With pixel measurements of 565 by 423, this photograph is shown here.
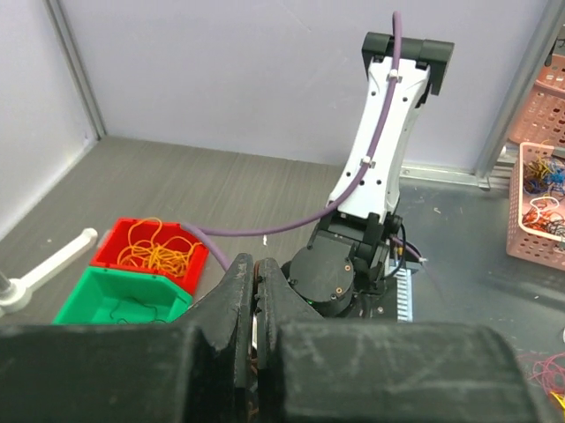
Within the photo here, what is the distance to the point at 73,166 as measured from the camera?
0.956 meters

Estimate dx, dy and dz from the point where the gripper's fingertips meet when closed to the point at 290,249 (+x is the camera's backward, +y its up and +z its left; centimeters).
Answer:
(-61.2, -5.8, -2.8)

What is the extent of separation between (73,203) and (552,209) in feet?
3.305

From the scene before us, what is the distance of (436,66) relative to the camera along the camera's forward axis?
41.7cm

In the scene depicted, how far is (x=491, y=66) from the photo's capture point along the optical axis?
76.8cm

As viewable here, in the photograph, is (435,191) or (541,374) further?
(435,191)

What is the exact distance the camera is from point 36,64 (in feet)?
2.729

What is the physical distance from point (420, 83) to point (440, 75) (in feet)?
0.135

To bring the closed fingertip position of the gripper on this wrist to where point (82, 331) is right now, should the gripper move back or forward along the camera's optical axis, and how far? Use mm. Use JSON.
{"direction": "back", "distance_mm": 116}

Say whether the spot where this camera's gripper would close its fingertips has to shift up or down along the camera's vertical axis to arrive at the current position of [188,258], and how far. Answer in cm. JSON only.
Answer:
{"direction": "down", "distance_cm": 6.7}

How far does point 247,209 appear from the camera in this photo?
0.844 m

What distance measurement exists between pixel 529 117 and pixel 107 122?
3.556 ft

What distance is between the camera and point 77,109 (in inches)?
38.60

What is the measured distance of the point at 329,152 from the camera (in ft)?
3.184

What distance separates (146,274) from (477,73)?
73.8cm

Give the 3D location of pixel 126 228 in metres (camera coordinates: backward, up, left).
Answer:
(-0.704, -0.033, 0.295)

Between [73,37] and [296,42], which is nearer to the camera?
[296,42]

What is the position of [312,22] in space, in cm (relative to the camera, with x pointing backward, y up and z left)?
(-77.3, 38.2, -5.9)

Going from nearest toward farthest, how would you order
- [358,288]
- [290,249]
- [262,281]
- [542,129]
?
[262,281], [358,288], [290,249], [542,129]

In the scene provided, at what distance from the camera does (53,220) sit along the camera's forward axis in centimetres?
81.1

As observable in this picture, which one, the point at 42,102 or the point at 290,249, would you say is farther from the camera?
the point at 42,102

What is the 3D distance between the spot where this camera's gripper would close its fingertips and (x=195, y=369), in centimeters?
10.9

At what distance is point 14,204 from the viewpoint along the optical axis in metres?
0.819

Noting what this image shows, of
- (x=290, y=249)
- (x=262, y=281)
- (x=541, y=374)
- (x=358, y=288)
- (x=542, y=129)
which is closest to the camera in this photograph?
(x=262, y=281)

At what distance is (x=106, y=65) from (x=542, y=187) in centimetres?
104.2

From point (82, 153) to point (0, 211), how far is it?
26.9 centimetres

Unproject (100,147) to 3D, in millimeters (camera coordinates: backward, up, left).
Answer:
(-1018, 176, 503)
